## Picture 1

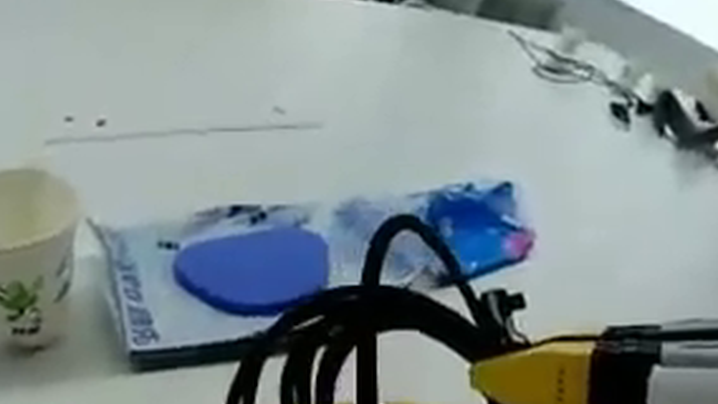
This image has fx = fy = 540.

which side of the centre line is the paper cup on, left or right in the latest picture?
Left
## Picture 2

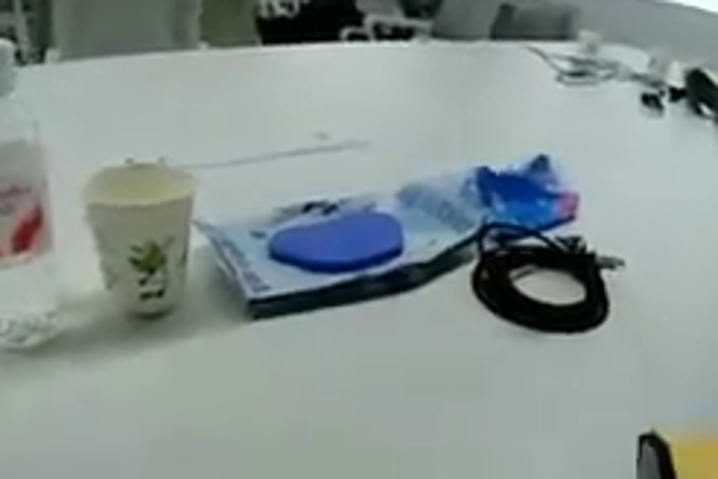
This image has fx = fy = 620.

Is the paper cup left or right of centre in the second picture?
Left
